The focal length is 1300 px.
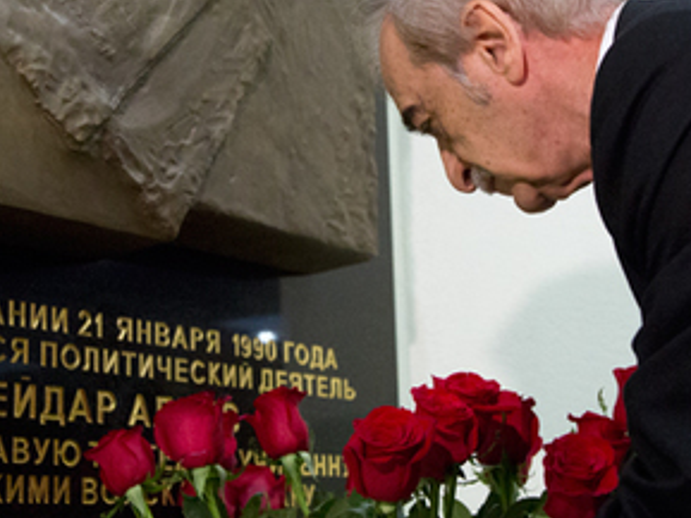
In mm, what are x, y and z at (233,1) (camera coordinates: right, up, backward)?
(-177, 406, -2046)

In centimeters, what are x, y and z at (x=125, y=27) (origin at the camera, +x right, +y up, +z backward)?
(-31, 33, -184)

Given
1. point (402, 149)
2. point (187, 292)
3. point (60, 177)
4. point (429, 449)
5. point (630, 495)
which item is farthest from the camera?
point (402, 149)

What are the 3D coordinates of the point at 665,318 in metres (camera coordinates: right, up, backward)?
(0.25, -0.05, -1.01)

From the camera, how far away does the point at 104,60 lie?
1.81 metres

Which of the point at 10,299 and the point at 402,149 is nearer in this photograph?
the point at 10,299

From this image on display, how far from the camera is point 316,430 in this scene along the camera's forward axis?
2270mm

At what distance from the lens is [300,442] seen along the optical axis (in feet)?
4.56

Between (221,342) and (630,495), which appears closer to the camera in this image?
(630,495)

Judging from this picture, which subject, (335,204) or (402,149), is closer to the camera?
(335,204)

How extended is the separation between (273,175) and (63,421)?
0.52 m

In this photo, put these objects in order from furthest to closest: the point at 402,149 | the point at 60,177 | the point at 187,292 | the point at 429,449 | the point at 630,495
the point at 402,149, the point at 187,292, the point at 60,177, the point at 429,449, the point at 630,495

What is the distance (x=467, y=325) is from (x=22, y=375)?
125 cm

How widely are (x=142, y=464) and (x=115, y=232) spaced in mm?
484

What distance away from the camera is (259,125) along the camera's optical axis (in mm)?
2069

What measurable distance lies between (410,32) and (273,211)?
2.49ft

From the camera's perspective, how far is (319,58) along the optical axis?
2233mm

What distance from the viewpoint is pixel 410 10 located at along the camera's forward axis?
1320mm

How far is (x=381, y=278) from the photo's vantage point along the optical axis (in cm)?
254

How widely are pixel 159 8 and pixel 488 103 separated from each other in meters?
0.74

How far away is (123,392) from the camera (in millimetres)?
1933

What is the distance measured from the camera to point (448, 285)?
2849 mm

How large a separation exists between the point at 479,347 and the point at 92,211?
49.3 inches
